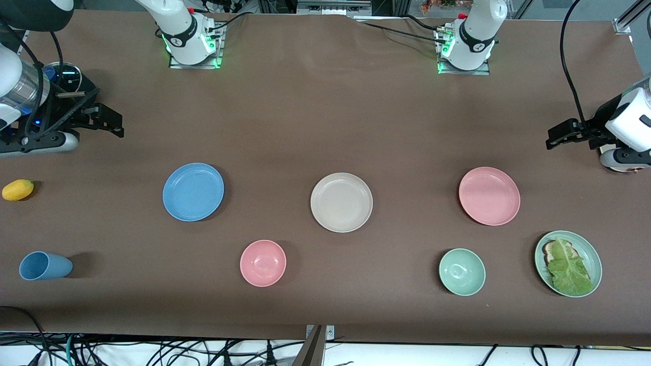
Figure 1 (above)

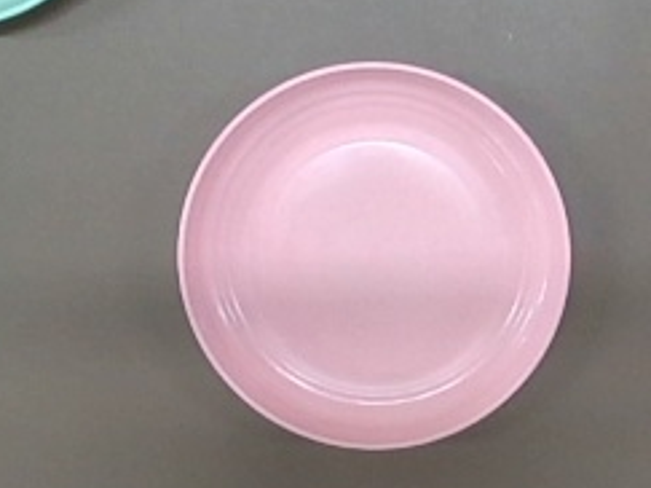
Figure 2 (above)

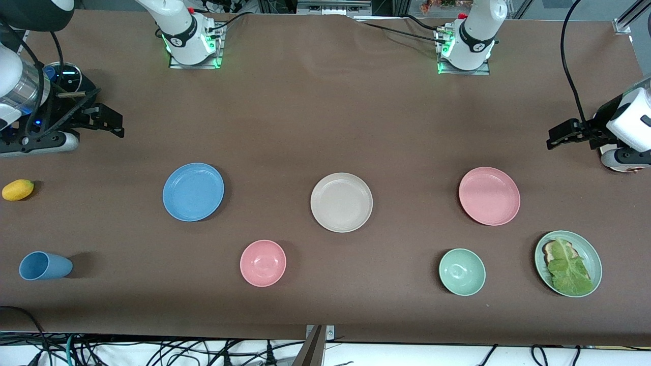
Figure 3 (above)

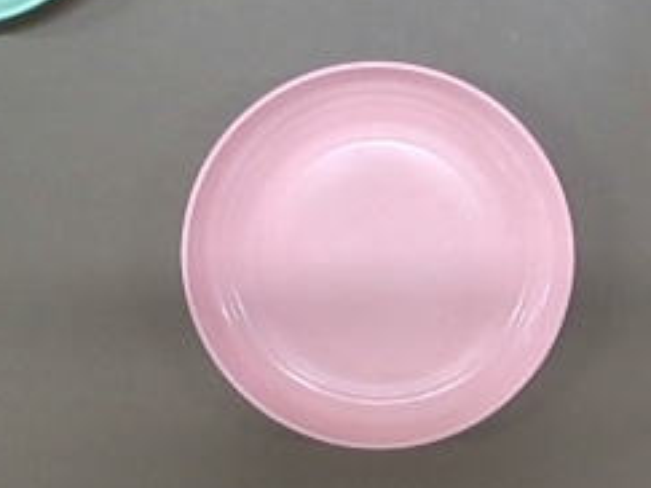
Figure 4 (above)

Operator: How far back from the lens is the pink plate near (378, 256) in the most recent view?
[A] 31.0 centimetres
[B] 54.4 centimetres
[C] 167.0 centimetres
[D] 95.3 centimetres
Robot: [B] 54.4 centimetres
